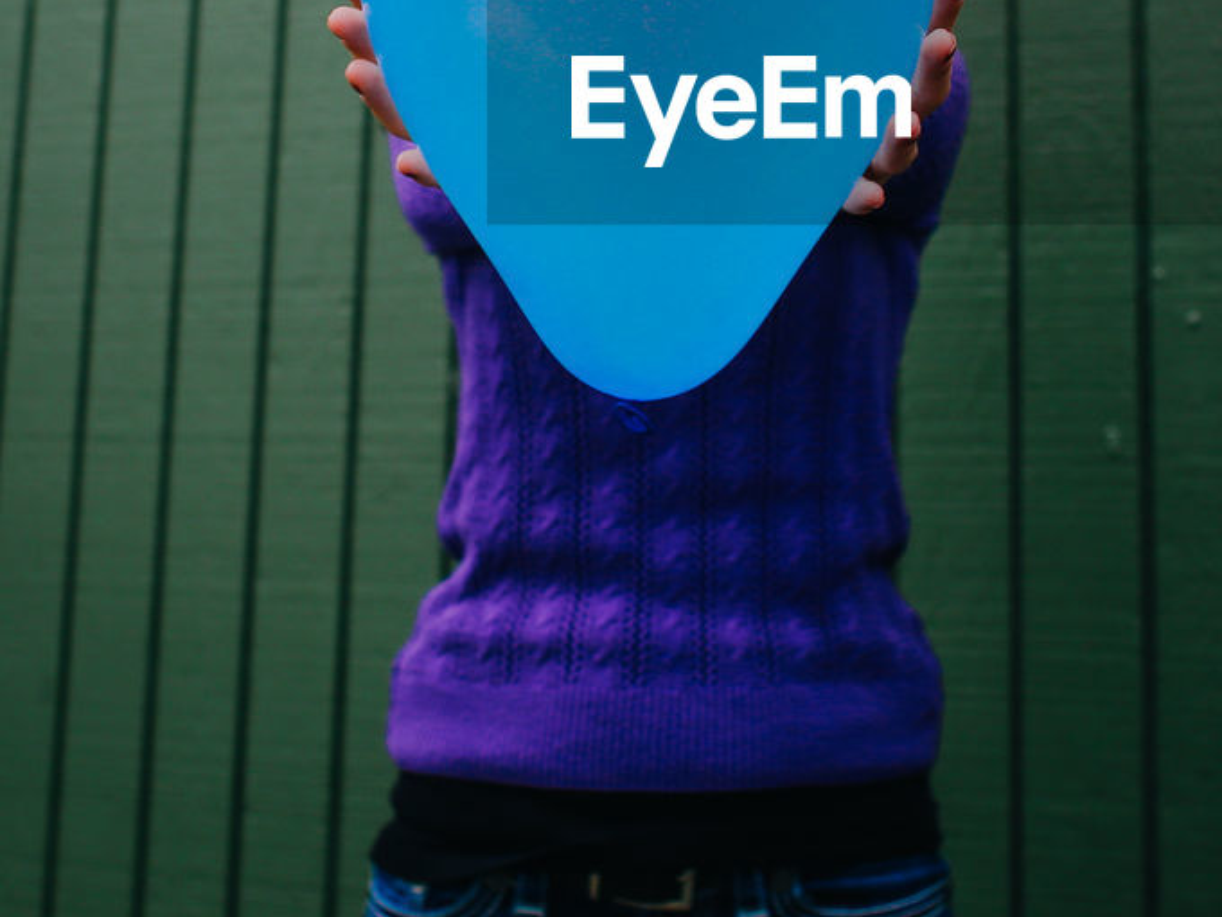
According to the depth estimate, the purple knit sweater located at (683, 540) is 1.21 m from the camera.
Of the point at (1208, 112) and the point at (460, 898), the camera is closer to the point at (460, 898).
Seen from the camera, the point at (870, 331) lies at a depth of 1.27 m.
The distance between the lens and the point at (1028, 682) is 1.74 m.
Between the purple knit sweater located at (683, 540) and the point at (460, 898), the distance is 0.20 m.
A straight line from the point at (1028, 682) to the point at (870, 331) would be 0.57 m long.
